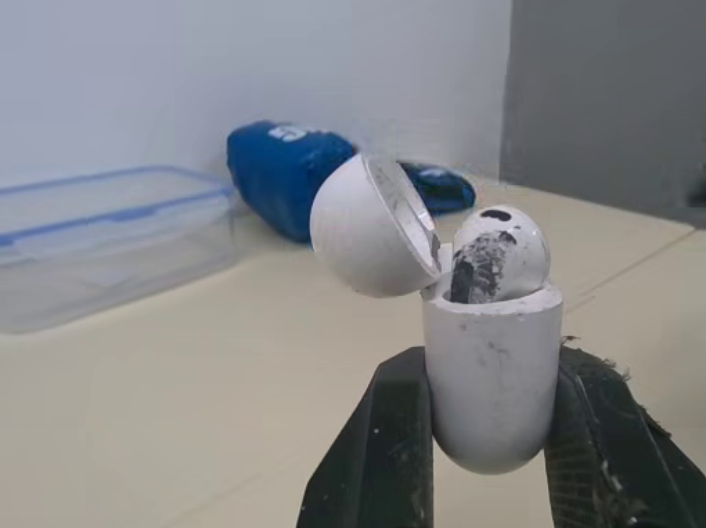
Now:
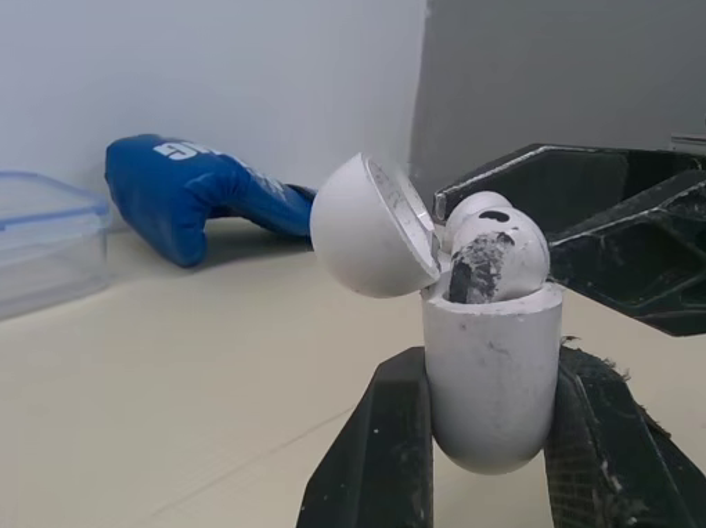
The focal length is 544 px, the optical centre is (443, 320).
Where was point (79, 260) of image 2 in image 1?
[211, 239]
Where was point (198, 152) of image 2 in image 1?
[308, 132]
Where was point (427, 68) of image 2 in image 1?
[522, 29]
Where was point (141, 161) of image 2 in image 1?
[258, 145]
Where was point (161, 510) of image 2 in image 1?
[298, 457]
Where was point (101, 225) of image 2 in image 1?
[228, 206]
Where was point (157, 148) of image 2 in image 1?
[271, 132]
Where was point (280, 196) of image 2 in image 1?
hidden
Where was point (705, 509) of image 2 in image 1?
on the gripper
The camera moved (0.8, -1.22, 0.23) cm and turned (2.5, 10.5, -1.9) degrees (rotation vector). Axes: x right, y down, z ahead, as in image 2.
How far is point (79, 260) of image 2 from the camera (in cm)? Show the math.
Match in image 1: (211, 239)
Lens distortion: small
Corrected for the turn = (211, 239) rotated by (-2.5, -10.5, 1.9) degrees = (86, 246)
Disparity in y = 246 - 260 = -14 px
Pixels from centre = 246 - 320 = -74 px
Depth = (focal length * move down - pixels from centre * move ahead) / disparity = (544 * (-1.22) - (-74) * 0.23) / (-14) = (-663.68 - (-17.02)) / (-14) = -646.66 / (-14) = 46.2 cm
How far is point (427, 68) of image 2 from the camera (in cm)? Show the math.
Match in image 1: (522, 29)
Lens distortion: small
Corrected for the turn = (522, 29) rotated by (-2.5, -10.5, 1.9) degrees = (430, 63)
Disparity in y = 63 - 68 = -5 px, too small to triangulate
Depth by eye ≈ 89.5 cm
